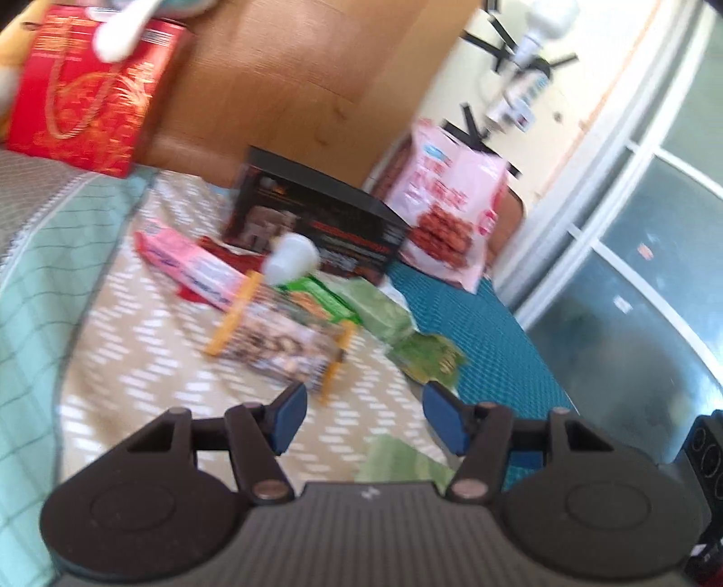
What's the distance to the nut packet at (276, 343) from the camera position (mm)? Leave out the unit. 211
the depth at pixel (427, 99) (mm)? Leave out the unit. 479
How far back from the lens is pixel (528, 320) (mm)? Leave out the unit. 691
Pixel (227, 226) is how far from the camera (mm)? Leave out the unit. 306
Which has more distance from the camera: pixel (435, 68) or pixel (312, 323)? pixel (435, 68)
